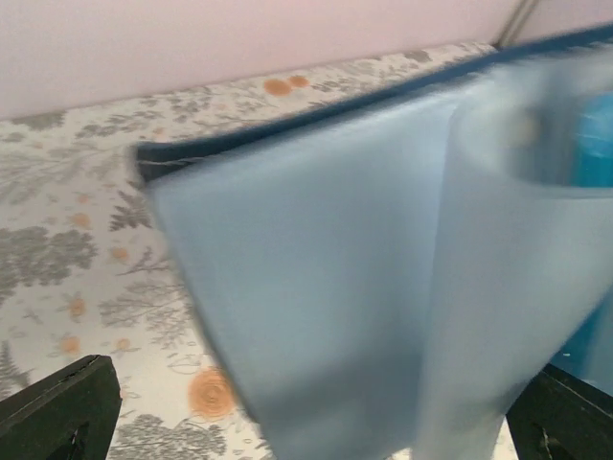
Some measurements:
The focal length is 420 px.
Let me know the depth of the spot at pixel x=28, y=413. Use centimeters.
6.6 cm.
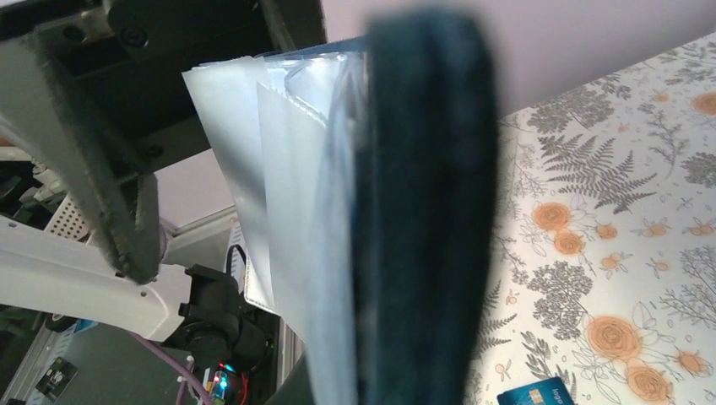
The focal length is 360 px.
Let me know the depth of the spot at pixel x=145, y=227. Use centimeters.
11.7 cm.
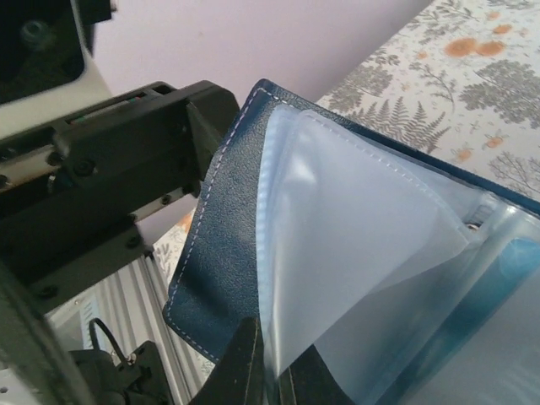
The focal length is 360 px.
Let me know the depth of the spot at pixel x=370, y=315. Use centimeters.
11.2 cm.
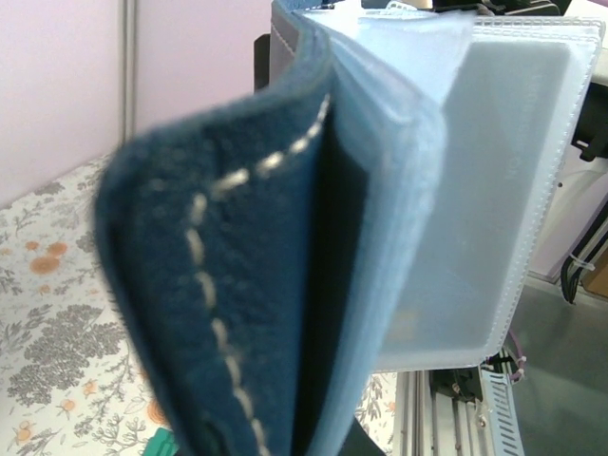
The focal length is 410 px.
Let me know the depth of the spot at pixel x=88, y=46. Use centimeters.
74.8 cm.
